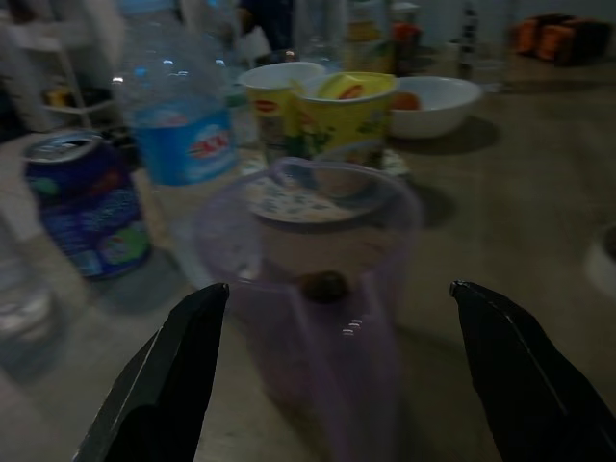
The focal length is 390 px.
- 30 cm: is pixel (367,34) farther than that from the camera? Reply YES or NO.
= YES
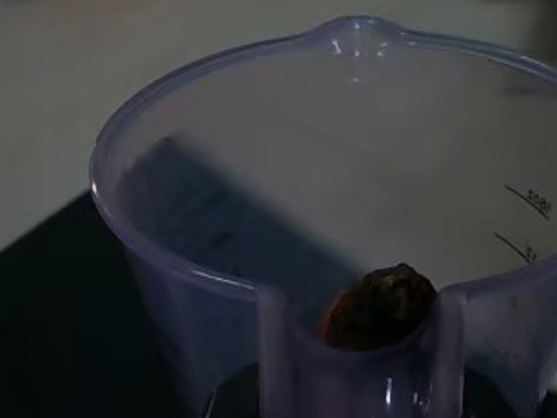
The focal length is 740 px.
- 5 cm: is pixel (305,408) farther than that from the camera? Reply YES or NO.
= YES
